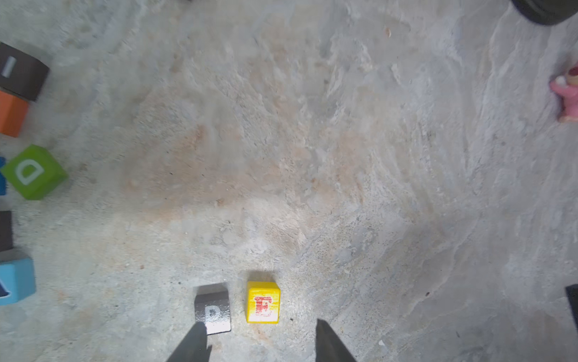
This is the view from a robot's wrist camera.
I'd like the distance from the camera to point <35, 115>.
6.9 in
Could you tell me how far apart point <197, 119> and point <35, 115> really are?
5.1 in
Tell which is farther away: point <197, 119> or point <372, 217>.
point <372, 217>
